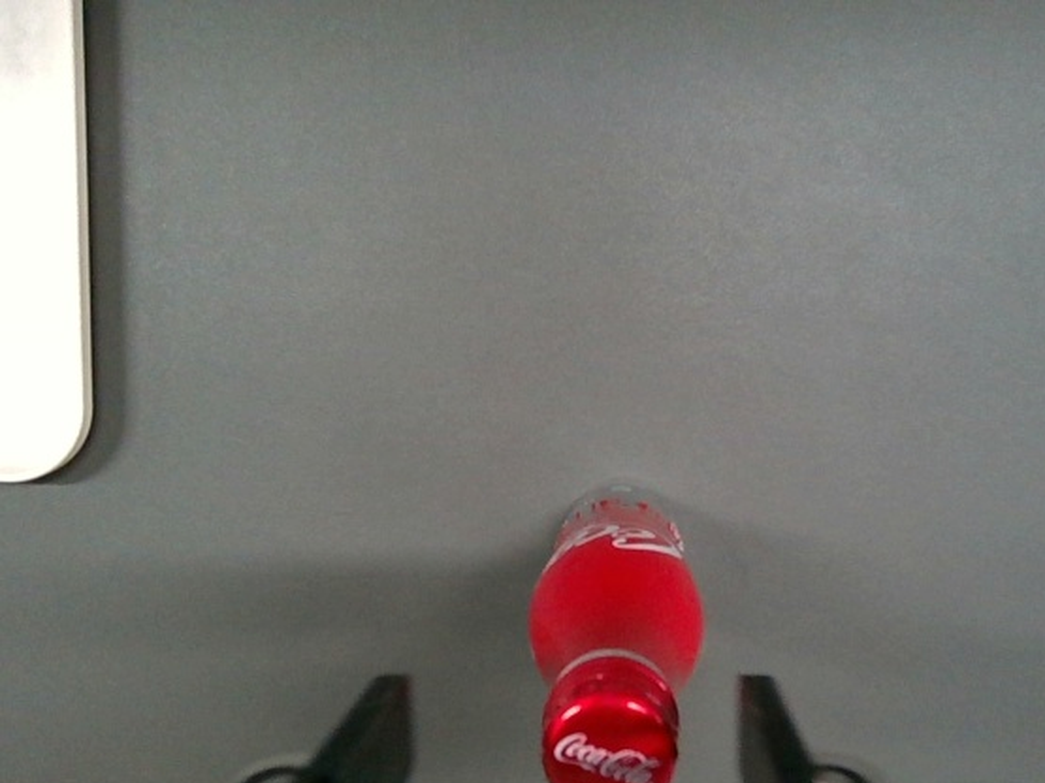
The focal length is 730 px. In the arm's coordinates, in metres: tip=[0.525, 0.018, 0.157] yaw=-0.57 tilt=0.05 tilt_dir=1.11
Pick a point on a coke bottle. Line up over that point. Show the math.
Coke bottle: pixel (616, 663)
Spot straight below the gripper: (565, 701)
Offset right in the image ≈ 0.010 m
Offset up in the image ≈ 0.008 m
Image right, in the arm's axes = (cos(yaw), sin(yaw)) = (cos(-0.57), sin(-0.57)) = (0.842, -0.540)
Image up, in the arm's axes = (-sin(yaw), cos(yaw)) = (0.540, 0.842)
Move = offset right × image right + offset up × image up = 0.010 × (0.842, -0.540) + 0.008 × (0.540, 0.842) = (0.013, 0.001) m
New position = tip + move = (0.525, 0.018) + (0.013, 0.001) = (0.538, 0.019) m
Length of the move = √(0.013² + 0.001²) = 0.013 m
Lined up to begin with (within 0.02 m)? 0.013 < 0.02, so yes
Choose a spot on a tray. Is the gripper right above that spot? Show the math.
Tray: pixel (38, 245)
Spot straight below the gripper: (565, 701)
Offset right in the image ≈ -0.234 m
Offset up in the image ≈ 0.134 m
Image right, in the arm's axes = (cos(yaw), sin(yaw)) = (cos(-0.57), sin(-0.57)) = (0.842, -0.540)
Image up, in the arm's axes = (-sin(yaw), cos(yaw)) = (0.540, 0.842)
Move = offset right × image right + offset up × image up = -0.234 × (0.842, -0.540) + 0.134 × (0.540, 0.842) = (-0.125, 0.239) m
New position = tip + move = (0.525, 0.018) + (-0.125, 0.239) = (0.400, 0.257) m
Length of the move = √((-0.125)² + 0.239²) = 0.270 m
Lined up (within 0.02 m)? 0.270 ≥ 0.02, so no
